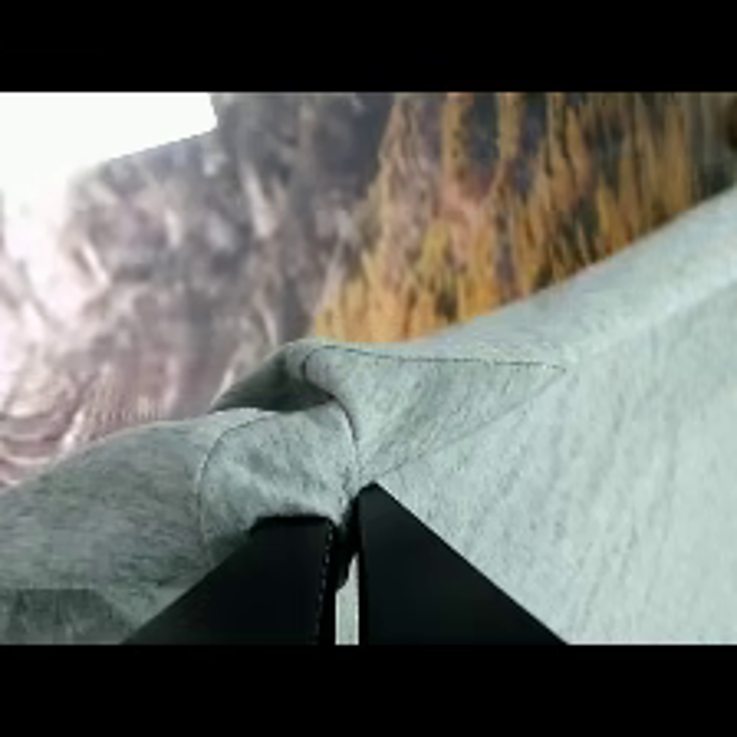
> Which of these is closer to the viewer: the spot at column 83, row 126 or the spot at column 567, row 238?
the spot at column 83, row 126
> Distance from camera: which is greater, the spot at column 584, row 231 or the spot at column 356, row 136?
the spot at column 584, row 231
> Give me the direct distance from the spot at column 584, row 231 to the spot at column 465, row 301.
0.099 m
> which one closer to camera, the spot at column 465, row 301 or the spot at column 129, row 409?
the spot at column 129, row 409
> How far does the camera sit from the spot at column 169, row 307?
0.307 m
